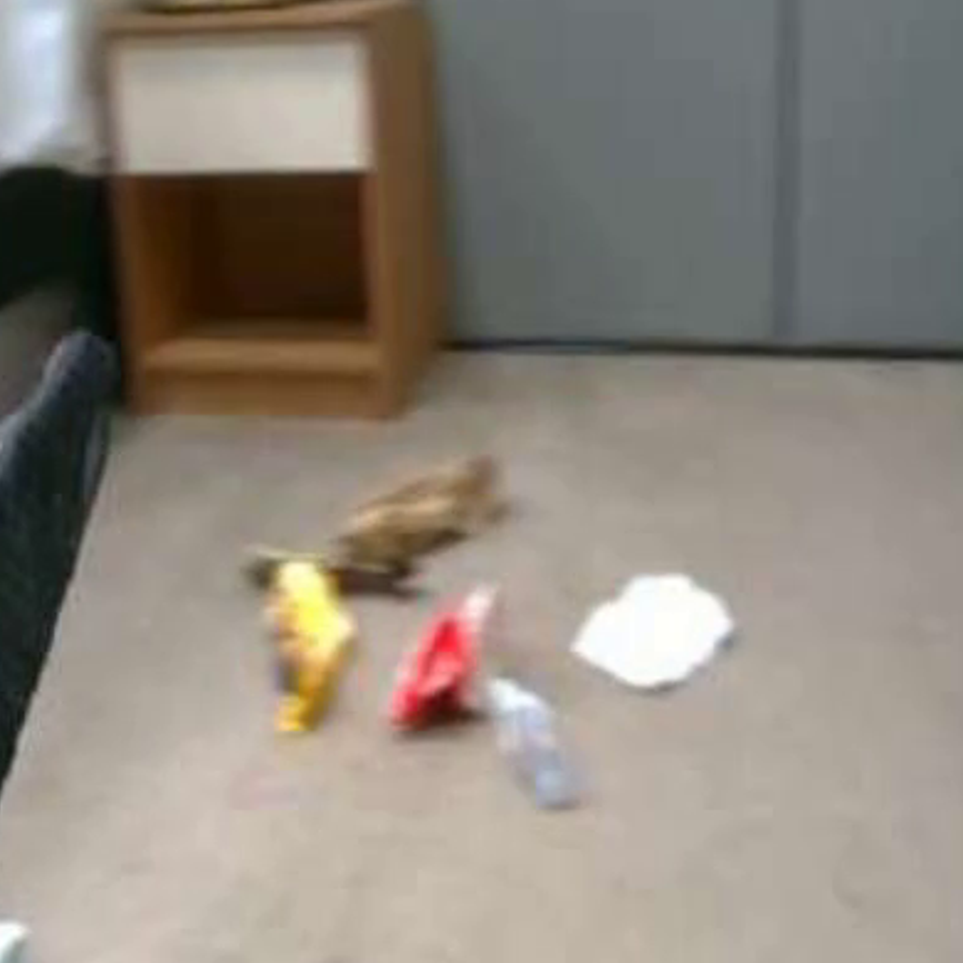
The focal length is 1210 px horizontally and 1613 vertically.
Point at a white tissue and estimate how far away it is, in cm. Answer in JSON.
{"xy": [655, 628], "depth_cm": 116.1}
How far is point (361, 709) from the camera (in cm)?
106.7
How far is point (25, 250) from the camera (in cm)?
151.5
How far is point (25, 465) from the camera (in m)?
0.10
